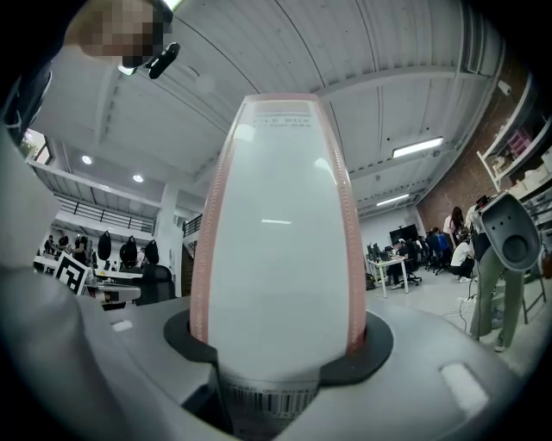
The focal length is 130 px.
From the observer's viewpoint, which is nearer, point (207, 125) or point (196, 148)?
point (207, 125)

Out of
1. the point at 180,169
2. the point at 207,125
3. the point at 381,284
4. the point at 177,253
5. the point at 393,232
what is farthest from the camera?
the point at 393,232

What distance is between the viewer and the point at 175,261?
333.4 cm

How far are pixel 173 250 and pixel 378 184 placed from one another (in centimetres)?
664.6

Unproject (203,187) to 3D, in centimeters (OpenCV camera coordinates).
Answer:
(-150.9, -73.9, 246.4)

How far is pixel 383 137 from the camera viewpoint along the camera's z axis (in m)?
1.72

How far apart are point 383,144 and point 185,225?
9.18 metres

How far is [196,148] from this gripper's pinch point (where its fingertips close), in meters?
2.39

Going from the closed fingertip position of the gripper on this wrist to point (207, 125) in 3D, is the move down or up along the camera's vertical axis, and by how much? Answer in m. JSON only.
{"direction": "up", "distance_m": 1.384}

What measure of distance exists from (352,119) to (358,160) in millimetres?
1051

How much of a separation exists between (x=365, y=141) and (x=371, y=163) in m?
0.75

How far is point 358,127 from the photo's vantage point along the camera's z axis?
1.62 meters

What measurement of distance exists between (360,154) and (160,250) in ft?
12.61

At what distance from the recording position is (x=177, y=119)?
1185 millimetres

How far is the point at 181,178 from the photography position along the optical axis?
6.702 feet

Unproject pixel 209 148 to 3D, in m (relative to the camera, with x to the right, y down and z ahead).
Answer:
(-1.061, -1.189, 1.788)

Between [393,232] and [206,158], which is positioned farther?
[393,232]

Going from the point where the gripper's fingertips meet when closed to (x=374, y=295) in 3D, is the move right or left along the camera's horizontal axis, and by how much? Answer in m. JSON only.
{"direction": "right", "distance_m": 2.305}

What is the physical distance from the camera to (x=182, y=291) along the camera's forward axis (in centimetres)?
309.4

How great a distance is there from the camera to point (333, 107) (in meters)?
1.34

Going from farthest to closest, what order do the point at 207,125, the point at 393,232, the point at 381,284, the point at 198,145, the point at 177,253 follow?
the point at 393,232 > the point at 177,253 > the point at 381,284 > the point at 198,145 > the point at 207,125

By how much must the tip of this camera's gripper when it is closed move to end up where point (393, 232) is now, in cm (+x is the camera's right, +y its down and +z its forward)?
(461.7, 34.9, 393.9)

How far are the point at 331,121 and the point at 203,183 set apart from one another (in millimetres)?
2581

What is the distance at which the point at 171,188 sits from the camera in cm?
186.0

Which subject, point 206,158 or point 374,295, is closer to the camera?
point 206,158

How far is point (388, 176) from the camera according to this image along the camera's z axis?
2820 millimetres

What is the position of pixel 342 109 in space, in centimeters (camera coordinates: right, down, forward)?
(94.3, -158.5, 136.1)
